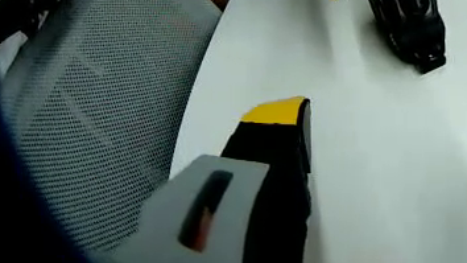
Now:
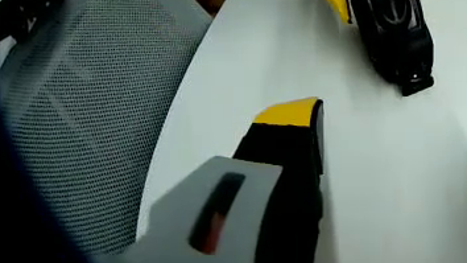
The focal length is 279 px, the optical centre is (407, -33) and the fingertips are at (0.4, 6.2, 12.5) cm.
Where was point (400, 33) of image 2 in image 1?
[418, 21]
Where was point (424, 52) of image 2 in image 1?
[438, 35]
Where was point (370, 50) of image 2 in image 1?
[389, 35]
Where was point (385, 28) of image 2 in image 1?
[407, 14]
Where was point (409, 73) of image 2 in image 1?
[426, 54]
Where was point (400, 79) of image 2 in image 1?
[418, 59]
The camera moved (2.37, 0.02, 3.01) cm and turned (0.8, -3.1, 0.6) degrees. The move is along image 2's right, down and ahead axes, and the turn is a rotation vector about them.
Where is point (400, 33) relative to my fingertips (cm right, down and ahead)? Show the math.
Same point in image 1: (418, 21)
Lens distortion: small
With the camera's turn undone = (418, 21) rotated by (-0.8, 3.1, -0.6) degrees = (434, 25)
Shift in x = 434 - 400 = 34 px
Pixels from centre = 434 - 407 = 27 px
Depth = (focal length × move right - pixels from centre × move ahead) / shift = (279 × 2.37 - 27 × 3.01) / 34 = (661.23 - 81.27) / 34 = 579.96 / 34 = 17.1 cm
Right of the camera = (x - centre x) × depth / focal length = (400 - 407) × 17.1 / 279 = -0.4 cm
Down from the camera = (y - centre y) × depth / focal length = (33 - (-33)) × 17.1 / 279 = 4.0 cm
Offset = (right, down, depth) - fingertips = (-0.4, 4.0, 17.1) - (0.4, 6.2, 12.5) = (-0.8, -2.2, 4.6) cm
Would the fingertips close on that exact spot? no
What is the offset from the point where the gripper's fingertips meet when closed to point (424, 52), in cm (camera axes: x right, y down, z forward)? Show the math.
Same point in image 1: (438, 35)
Lens distortion: small
With the camera's turn undone = (438, 35) rotated by (-0.8, 3.1, -0.6) degrees = (454, 39)
Shift in x = 454 - 424 = 30 px
Pixels from centre = 454 - 407 = 47 px
Depth = (focal length × move right - pixels from centre × move ahead) / shift = (279 × 2.37 - 47 × 3.01) / 30 = (661.23 - 141.47) / 30 = 519.76 / 30 = 17.3 cm
Right of the camera = (x - centre x) × depth / focal length = (424 - 407) × 17.3 / 279 = 1.1 cm
Down from the camera = (y - centre y) × depth / focal length = (52 - (-33)) × 17.3 / 279 = 5.3 cm
Offset = (right, down, depth) - fingertips = (1.1, 5.3, 17.3) - (0.4, 6.2, 12.5) = (0.7, -0.9, 4.8) cm
Would the fingertips close on that exact spot? no
